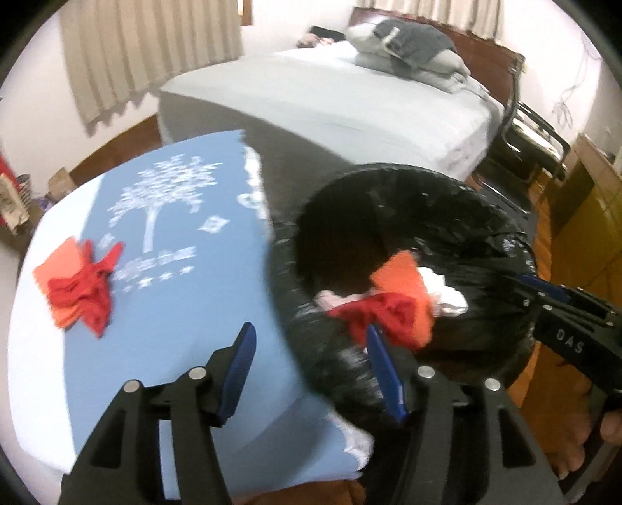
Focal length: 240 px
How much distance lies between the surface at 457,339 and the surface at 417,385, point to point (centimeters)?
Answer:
25.8
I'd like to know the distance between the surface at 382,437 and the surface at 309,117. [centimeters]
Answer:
68.2
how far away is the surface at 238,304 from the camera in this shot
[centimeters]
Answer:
22.3
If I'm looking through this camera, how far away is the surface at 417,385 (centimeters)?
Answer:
6.9
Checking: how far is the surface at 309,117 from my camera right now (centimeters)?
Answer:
55.5
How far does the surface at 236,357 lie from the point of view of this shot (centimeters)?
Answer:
8.8
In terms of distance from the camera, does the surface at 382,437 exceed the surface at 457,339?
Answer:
Nope
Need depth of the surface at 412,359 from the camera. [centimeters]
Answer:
8.4
